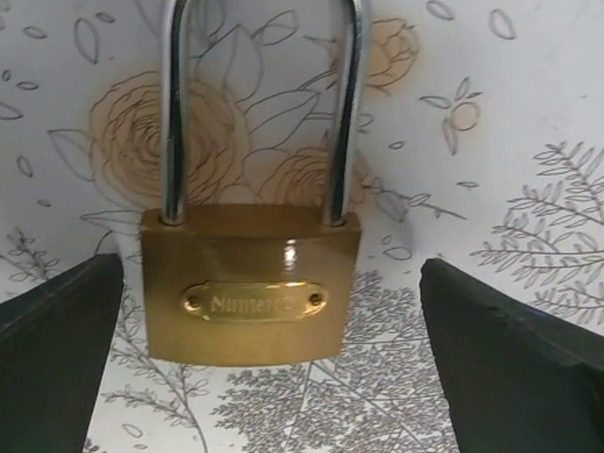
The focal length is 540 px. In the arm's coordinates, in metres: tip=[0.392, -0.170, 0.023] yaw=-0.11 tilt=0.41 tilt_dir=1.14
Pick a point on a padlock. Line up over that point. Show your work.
Padlock: pixel (252, 299)
Going straight down, the gripper lands at: (268, 270)
Offset right in the picture ≈ -0.005 m
Offset up in the picture ≈ -0.001 m
Picture right, in the arm's axes = (cos(yaw), sin(yaw)) = (cos(-0.11), sin(-0.11)) = (0.994, -0.110)
Picture up, in the arm's axes = (-sin(yaw), cos(yaw)) = (0.110, 0.994)
Move = offset right × picture right + offset up × picture up = -0.005 × (0.994, -0.110) + (-0.001) × (0.110, 0.994) = (-0.005, 0.000) m
Goal = tip + move = (0.392, -0.170) + (-0.005, 0.000) = (0.387, -0.170) m
Length of the move = √((-0.005)² + 0.000²) = 0.005 m
Lined up before the move (within 0.02 m)? 0.005 < 0.02, so yes
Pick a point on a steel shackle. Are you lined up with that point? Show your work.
Steel shackle: pixel (263, 38)
Going straight down, the gripper lands at: (268, 270)
Offset right in the picture ≈ 0.000 m
Offset up in the picture ≈ 0.062 m
Picture right, in the arm's axes = (cos(yaw), sin(yaw)) = (cos(-0.11), sin(-0.11)) = (0.994, -0.110)
Picture up, in the arm's axes = (-sin(yaw), cos(yaw)) = (0.110, 0.994)
Move = offset right × picture right + offset up × picture up = 0.000 × (0.994, -0.110) + 0.062 × (0.110, 0.994) = (0.007, 0.062) m
Goal = tip + move = (0.392, -0.170) + (0.007, 0.062) = (0.399, -0.108) m
Length of the move = √(0.007² + 0.062²) = 0.062 m
Lined up (within 0.02 m)? 0.062 ≥ 0.02, so no
